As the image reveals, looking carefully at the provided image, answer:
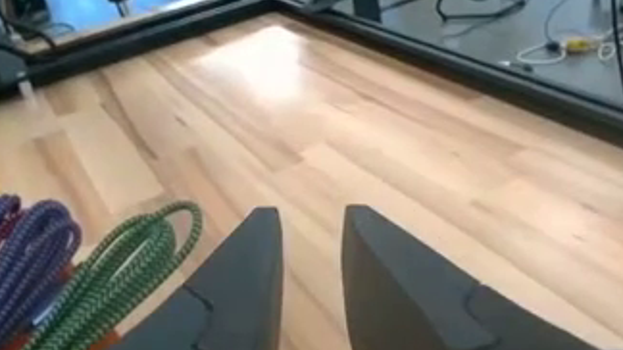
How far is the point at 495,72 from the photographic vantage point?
49.1 centimetres

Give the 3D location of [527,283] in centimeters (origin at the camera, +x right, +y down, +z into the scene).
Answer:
(10.5, 5.2, 32.0)

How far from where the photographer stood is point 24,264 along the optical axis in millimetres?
229

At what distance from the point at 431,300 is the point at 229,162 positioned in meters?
0.394

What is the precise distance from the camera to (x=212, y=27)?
0.736 meters

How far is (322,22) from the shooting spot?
67.7 centimetres

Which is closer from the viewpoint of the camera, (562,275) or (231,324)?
(231,324)

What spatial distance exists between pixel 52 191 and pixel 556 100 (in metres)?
0.369

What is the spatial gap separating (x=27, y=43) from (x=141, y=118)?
0.275 metres

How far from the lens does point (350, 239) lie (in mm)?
98

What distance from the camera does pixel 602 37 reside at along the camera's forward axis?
2.687 m

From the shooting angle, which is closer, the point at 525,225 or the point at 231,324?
the point at 231,324

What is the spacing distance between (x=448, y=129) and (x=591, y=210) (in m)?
0.122

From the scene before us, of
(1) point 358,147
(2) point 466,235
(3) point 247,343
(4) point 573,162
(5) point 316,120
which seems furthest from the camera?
(5) point 316,120

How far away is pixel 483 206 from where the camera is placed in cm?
37.5

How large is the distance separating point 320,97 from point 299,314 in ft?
0.836

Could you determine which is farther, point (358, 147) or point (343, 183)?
point (358, 147)

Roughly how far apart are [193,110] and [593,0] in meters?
3.027

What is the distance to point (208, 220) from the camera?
1.313 feet

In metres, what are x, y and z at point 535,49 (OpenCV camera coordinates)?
(0.944, -0.539, 2.700)

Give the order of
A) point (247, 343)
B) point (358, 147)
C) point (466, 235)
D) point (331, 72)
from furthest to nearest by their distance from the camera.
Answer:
point (331, 72)
point (358, 147)
point (466, 235)
point (247, 343)

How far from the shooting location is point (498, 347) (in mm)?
64

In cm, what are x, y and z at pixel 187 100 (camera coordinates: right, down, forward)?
(-11.5, -6.8, 56.6)
